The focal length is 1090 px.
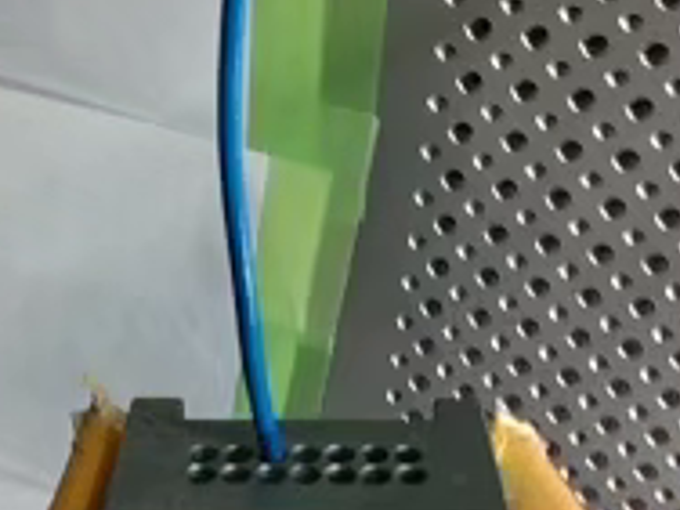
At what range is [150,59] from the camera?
42.7cm

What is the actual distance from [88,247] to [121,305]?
3.2 cm

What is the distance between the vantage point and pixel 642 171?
1.315 feet

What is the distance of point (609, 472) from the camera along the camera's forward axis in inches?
18.55

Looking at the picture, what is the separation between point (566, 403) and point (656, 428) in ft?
0.126

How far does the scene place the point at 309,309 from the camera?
0.467 m

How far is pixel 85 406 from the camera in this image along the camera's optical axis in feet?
1.773

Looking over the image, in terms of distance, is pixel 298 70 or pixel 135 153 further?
pixel 135 153

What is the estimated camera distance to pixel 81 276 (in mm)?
500

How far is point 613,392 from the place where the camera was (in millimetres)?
453

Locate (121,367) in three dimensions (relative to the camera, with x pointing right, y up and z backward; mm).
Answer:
(-106, -54, -520)

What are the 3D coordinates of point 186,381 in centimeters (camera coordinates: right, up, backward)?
(-7.3, -6.0, -51.0)

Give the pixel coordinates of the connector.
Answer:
(309, 486)

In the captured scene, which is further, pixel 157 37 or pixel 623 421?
pixel 623 421

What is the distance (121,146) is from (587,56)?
0.625ft

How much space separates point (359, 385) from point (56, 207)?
6.18 inches

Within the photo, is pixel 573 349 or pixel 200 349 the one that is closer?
pixel 573 349

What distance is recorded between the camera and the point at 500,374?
18.10 inches
